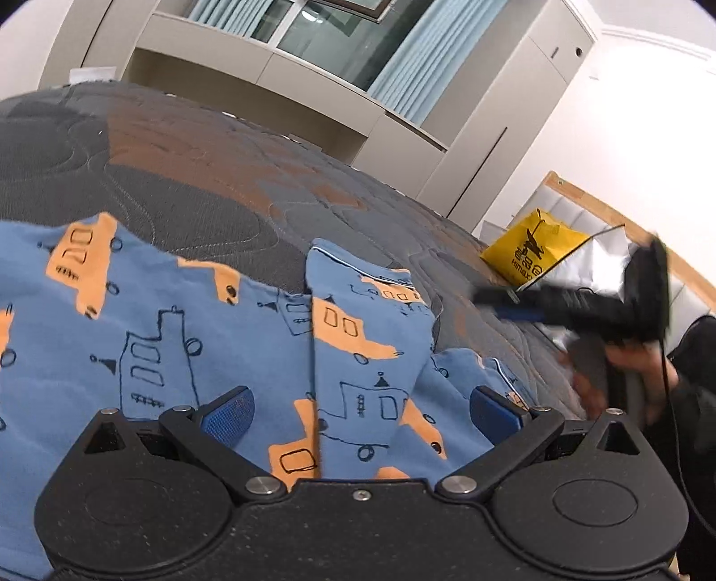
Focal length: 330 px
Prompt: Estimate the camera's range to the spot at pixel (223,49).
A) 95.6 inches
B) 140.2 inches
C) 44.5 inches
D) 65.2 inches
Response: C

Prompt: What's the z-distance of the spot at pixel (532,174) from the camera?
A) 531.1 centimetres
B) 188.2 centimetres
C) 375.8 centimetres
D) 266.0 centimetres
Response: B

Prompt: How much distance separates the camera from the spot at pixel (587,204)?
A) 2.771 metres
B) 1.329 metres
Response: B

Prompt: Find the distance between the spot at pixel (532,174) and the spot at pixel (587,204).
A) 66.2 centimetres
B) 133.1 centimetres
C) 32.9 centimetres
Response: A

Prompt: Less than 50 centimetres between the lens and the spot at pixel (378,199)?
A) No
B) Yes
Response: A

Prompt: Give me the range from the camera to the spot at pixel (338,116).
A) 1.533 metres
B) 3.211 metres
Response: A

